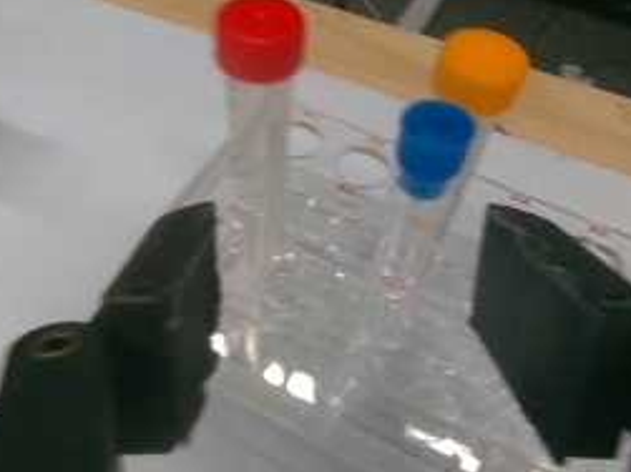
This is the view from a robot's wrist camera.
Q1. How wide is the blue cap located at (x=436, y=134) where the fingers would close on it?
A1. 0.014 m, roughly.

